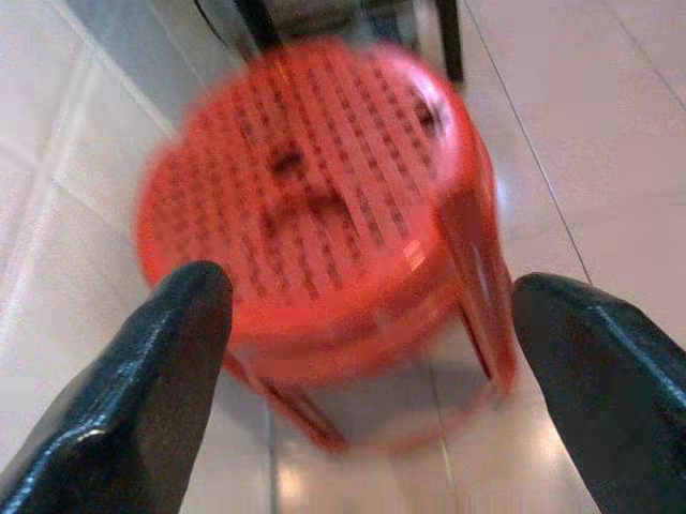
Operator: How far from the camera would you say pixel (347, 346) is (cm)? Tell me briefly.
Robot: It's roughly 32cm from the lens.
Operator: Report the depth value at pixel (671, 144). Use cm. Tell me briefly.
Robot: Approximately 79cm.
Operator: How far from the camera would you say pixel (634, 314) is (cm)? Tell me briefly.
Robot: I'd estimate 7cm.
Operator: How far into the scene is pixel (351, 69), counting from the camera (cm)? Tell me briefly.
Robot: I'd estimate 40cm.
